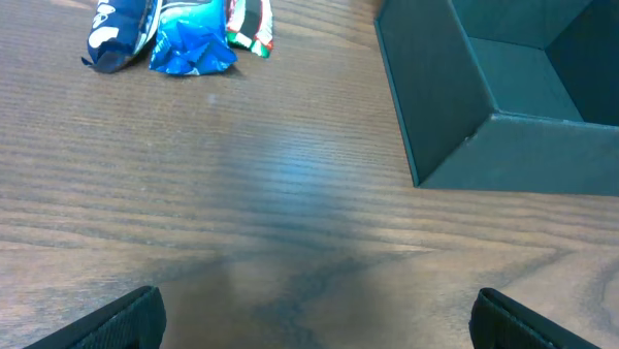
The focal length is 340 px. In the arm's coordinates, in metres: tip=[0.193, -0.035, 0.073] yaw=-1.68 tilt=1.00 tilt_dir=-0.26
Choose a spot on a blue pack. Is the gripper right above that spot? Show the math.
Blue pack: pixel (123, 30)
Where the gripper would land: (273, 337)
Gap right in the image ≈ -0.108 m
Gap up in the image ≈ 0.166 m
Image right, in the arm's axes = (cos(yaw), sin(yaw)) = (cos(-1.68), sin(-1.68)) = (-0.109, -0.994)
Image up, in the arm's axes = (-sin(yaw), cos(yaw)) = (0.994, -0.109)
Move = gap right × image right + gap up × image up = -0.108 × (-0.109, -0.994) + 0.166 × (0.994, -0.109) = (0.177, 0.089) m
New position = tip + move = (0.193, -0.035) + (0.177, 0.089) = (0.370, 0.054) m
Distance to move = √(0.177² + 0.089²) = 0.198 m
Lined up (within 0.02 m)? 0.198 ≥ 0.02, so no
